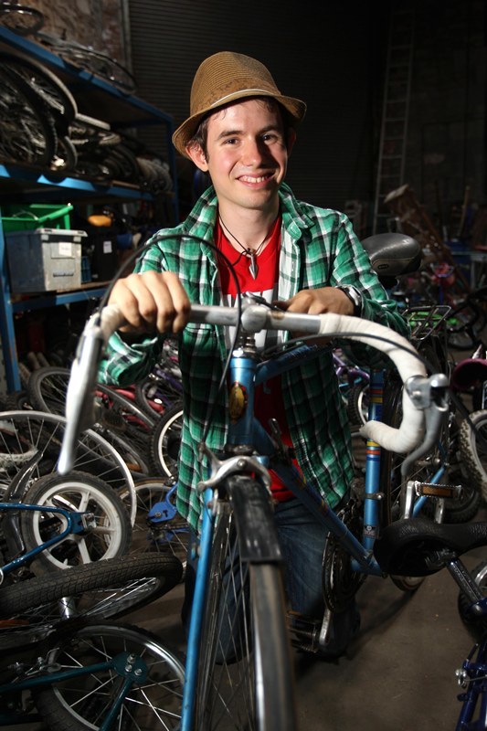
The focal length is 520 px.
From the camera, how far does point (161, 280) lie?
2.75 feet

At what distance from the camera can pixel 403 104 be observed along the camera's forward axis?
9.22m

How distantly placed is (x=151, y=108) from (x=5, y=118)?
6.57ft

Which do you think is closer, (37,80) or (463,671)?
(463,671)

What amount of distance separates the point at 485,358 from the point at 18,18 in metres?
3.49

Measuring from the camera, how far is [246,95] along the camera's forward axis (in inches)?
46.4

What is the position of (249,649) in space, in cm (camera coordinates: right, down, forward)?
(1, 51, 93)

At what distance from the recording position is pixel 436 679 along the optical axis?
1.71 m

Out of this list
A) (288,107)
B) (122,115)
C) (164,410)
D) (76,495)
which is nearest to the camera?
(288,107)

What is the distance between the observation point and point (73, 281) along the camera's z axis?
10.8 feet

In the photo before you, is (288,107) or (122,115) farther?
(122,115)

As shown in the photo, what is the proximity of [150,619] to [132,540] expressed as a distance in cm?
44

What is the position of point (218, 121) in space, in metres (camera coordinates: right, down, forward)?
(-0.06, -0.59, 1.24)

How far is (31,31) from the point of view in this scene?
299 cm

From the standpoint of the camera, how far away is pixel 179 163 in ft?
21.7

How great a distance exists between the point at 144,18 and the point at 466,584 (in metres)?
7.81

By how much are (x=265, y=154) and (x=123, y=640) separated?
1.39 metres

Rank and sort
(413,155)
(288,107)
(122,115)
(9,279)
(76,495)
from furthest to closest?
(413,155), (122,115), (9,279), (76,495), (288,107)

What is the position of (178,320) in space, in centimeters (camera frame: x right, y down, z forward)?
(-10, -7, 83)

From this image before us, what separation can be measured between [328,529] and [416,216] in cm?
667

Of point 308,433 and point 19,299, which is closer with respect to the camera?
point 308,433

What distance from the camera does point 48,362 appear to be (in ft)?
12.4

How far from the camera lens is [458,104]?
898 cm
